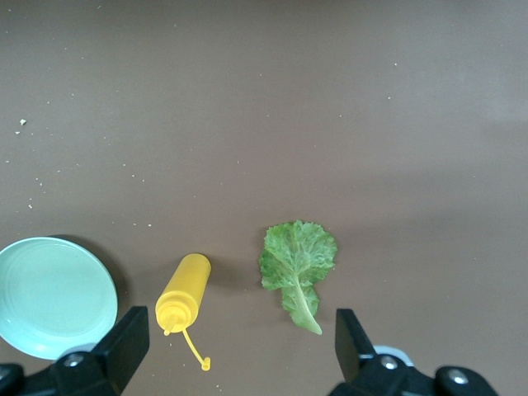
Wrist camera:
Suppose the photo fades out column by column, beginning on the left. Is the bottle seen at (178, 303) gone before the middle of the picture?
a. yes
b. no
Answer:
a
Is the lettuce's pixel column index in the image lower than the bottle seen at (178, 303)'s?
a. no
b. yes
Answer:
a
